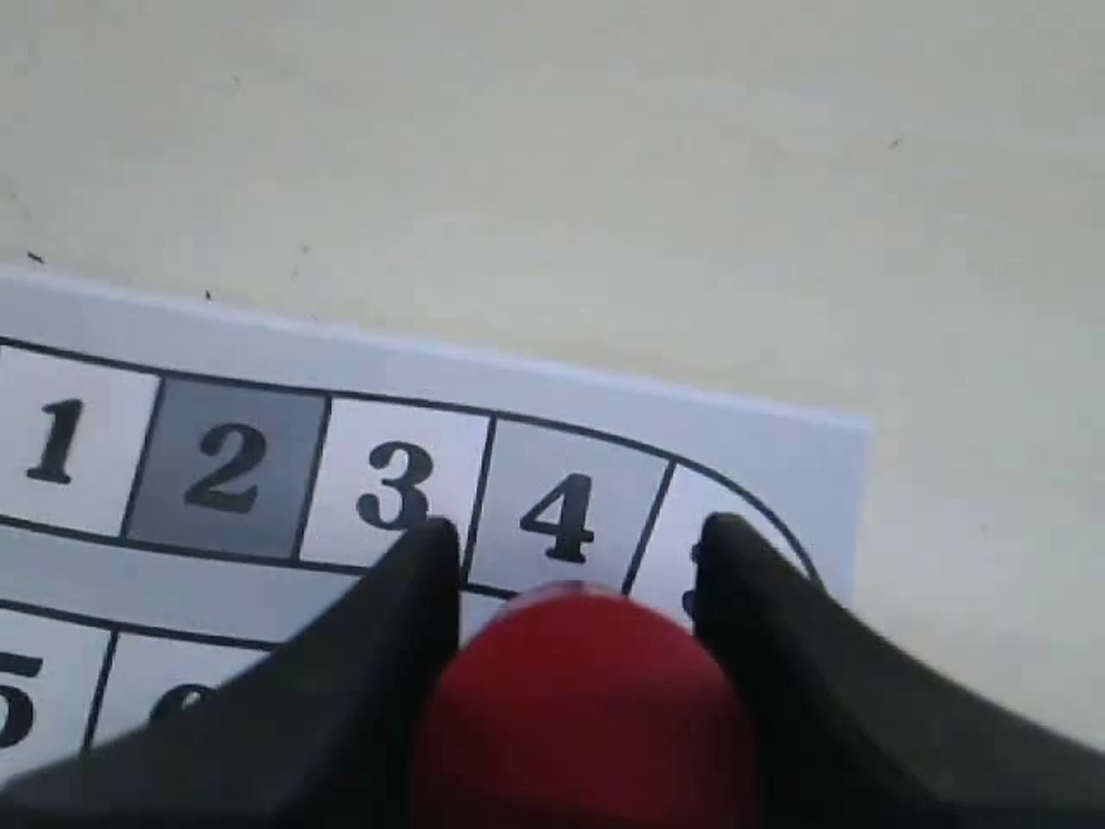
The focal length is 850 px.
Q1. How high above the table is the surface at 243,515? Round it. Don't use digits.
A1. Zero centimetres.

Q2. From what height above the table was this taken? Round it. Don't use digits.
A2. Twenty-four centimetres.

